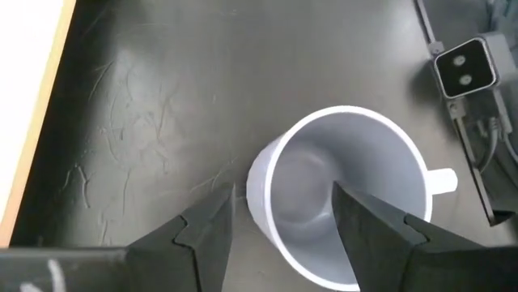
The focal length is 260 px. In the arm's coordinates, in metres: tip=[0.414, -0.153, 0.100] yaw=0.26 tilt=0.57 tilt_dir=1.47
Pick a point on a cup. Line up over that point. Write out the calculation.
Cup: pixel (346, 146)
Going straight down, the gripper lands at: (255, 195)
Gap right in the picture ≈ 0.061 m
Gap up in the picture ≈ 0.034 m
Picture right, in the arm's axes = (cos(yaw), sin(yaw)) = (cos(0.26), sin(0.26)) = (0.966, 0.257)
Picture up, in the arm's axes = (-sin(yaw), cos(yaw)) = (-0.257, 0.966)
Move = gap right × picture right + gap up × picture up = 0.061 × (0.966, 0.257) + 0.034 × (-0.257, 0.966) = (0.050, 0.049) m
Goal = tip + move = (0.414, -0.153) + (0.050, 0.049) = (0.464, -0.104) m
Length of the move = √(0.050² + 0.049²) = 0.070 m
Lined up before moving (within 0.02 m)? 0.070 ≥ 0.02, so no
